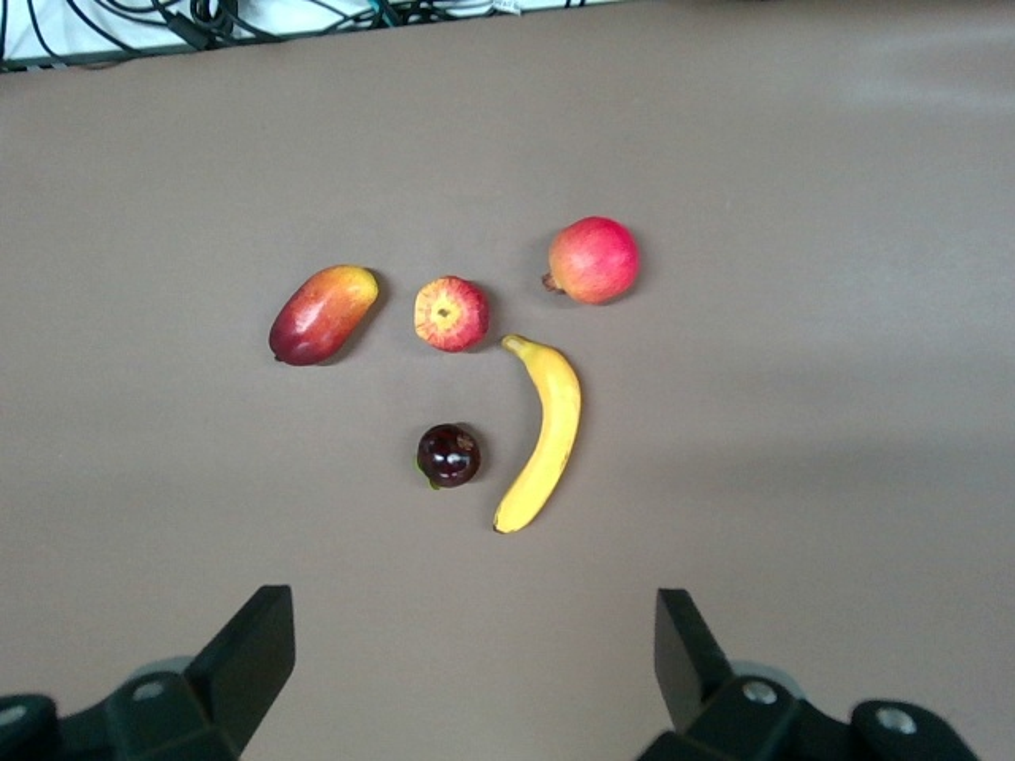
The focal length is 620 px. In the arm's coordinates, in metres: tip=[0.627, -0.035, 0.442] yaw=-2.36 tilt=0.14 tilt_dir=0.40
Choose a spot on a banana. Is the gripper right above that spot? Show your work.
Banana: at (547, 433)
Spot straight below the gripper: (560, 438)
Gap right in the image ≈ -0.012 m
Gap up in the image ≈ 0.003 m
Image right, in the arm's axes = (cos(yaw), sin(yaw)) = (cos(-2.36), sin(-2.36)) = (-0.710, -0.704)
Image up, in the arm's axes = (-sin(yaw), cos(yaw)) = (0.704, -0.710)
Move = gap right × image right + gap up × image up = -0.012 × (-0.710, -0.704) + 0.003 × (0.704, -0.710) = (0.011, 0.006) m
New position = tip + move = (0.627, -0.035) + (0.011, 0.006) = (0.638, -0.029) m
Length of the move = √(0.011² + 0.006²) = 0.013 m
Lined up (within 0.02 m)? 0.013 < 0.02, so yes
